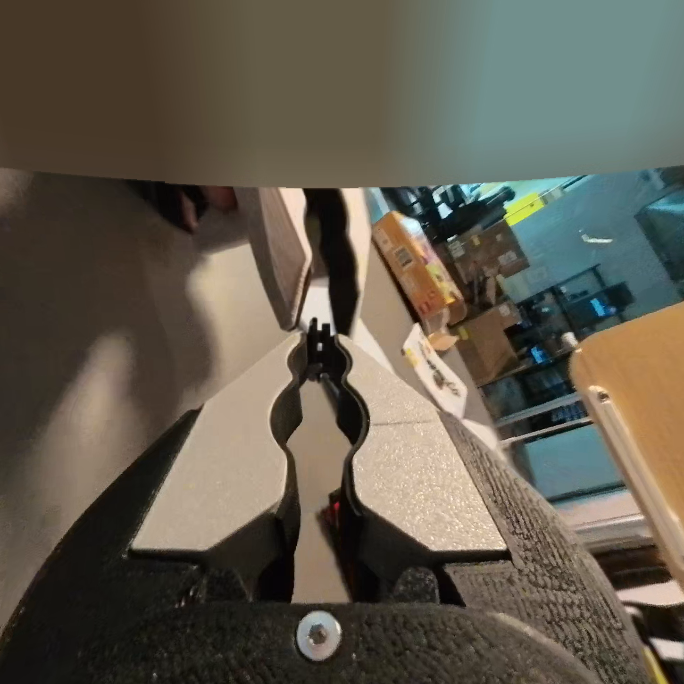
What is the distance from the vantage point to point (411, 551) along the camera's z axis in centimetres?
6.3

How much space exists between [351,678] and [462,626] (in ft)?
0.053

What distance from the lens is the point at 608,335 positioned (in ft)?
1.656

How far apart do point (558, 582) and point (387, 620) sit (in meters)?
0.029

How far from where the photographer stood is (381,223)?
0.575 meters

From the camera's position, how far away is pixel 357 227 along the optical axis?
0.183 metres

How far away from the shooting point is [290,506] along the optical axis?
7.1cm

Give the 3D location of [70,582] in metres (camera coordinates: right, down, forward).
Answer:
(-0.043, 0.038, 0.055)

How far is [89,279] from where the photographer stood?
0.177m

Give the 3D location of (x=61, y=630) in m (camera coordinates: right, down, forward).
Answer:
(-0.040, 0.041, 0.049)

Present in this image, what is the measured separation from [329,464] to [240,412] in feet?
0.592

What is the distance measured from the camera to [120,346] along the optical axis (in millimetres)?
173

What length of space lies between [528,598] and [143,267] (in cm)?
21.9

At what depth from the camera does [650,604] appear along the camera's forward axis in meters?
2.464

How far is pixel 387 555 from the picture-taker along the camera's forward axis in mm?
67

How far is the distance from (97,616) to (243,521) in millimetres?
24

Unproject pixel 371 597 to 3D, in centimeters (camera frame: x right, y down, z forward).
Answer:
(1.6, 15.2, 21.4)
